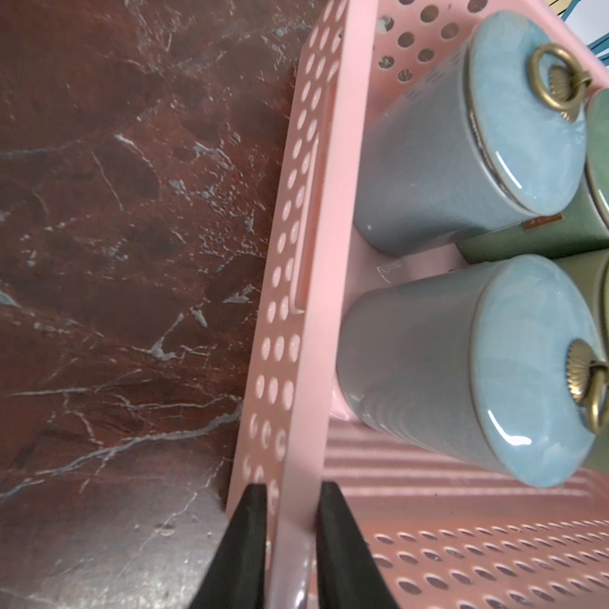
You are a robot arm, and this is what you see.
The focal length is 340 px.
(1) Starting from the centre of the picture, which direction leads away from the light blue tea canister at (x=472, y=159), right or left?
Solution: Left.
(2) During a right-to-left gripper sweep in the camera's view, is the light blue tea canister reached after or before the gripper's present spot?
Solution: Before.
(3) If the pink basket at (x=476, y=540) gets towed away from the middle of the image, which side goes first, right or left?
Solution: Right.
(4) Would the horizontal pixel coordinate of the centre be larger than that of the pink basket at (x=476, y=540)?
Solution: No.
